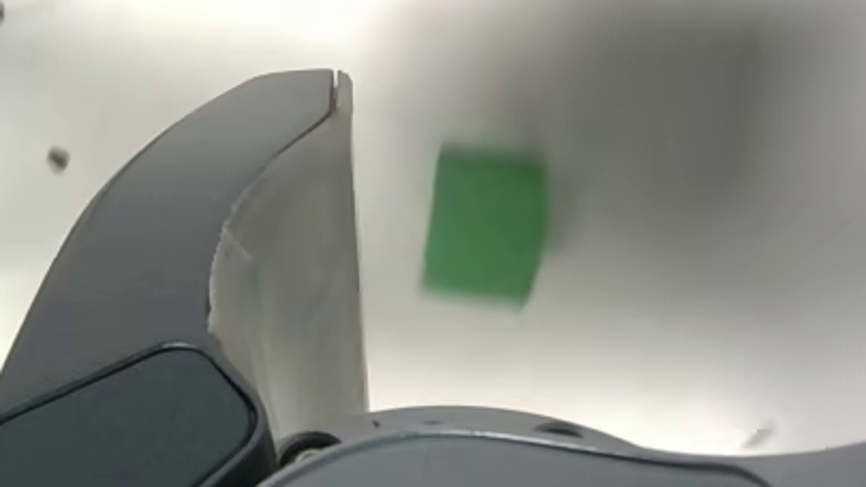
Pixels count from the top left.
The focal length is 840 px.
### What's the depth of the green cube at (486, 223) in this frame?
32.7 centimeters.

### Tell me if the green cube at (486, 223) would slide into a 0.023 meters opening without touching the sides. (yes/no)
No.

